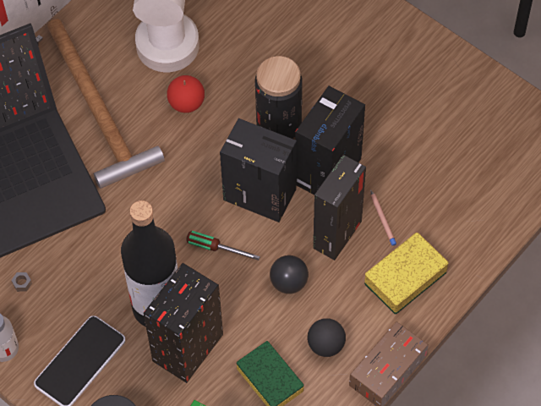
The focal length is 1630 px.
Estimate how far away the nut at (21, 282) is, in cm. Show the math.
Physical span ≈ 3.3 cm
Edges: (17, 272), (26, 291)
Apparent span = √((26 − 17)² + (291 − 272)²) = 21 px
Depth = focal length × physical span ÷ apparent span = 1630 × 3.3 ÷ 21 = 256.1 cm
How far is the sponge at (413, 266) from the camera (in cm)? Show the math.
Physical span ≈ 11.4 cm
Edges: (377, 296), (435, 249)
Apparent span = √((435 − 377)² + (296 − 249)²) = 75 px
Depth = focal length × physical span ÷ apparent span = 1630 × 11.4 ÷ 75 = 247.8 cm
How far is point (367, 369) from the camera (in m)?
2.349
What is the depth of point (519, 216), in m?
2.515
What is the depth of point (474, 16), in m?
3.822
